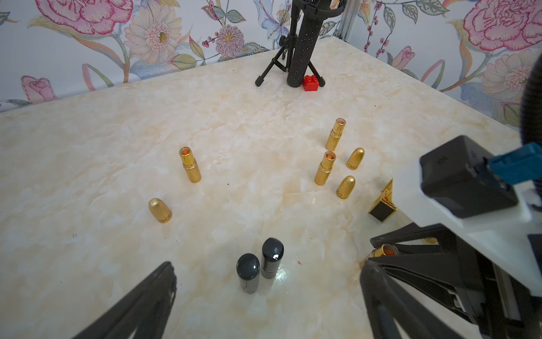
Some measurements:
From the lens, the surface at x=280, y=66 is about 47.9 cm away.
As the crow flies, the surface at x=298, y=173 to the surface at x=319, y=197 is 5.1 cm.
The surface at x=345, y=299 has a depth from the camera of 21.7 cm.
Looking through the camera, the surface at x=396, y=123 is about 41.6 cm away.
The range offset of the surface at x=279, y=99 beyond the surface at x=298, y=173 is 12.9 cm.
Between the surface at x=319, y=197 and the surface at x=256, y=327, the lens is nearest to the surface at x=256, y=327.
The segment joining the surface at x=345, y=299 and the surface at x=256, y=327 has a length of 10.3 cm.
